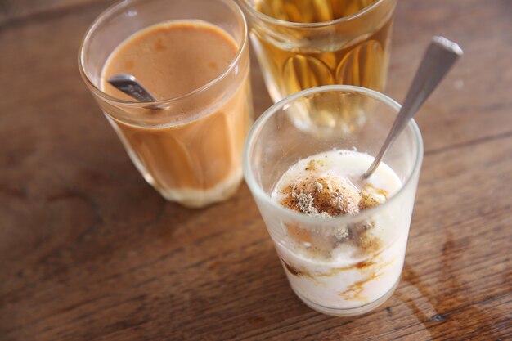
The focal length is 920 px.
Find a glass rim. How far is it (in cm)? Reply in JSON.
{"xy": [319, 219], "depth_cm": 37.6}
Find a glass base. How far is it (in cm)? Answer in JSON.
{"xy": [349, 310], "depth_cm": 43.7}
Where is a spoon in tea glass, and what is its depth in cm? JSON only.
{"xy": [421, 89], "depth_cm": 37.8}
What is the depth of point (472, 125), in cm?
50.5
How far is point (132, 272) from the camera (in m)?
0.480
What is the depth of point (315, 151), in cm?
45.0
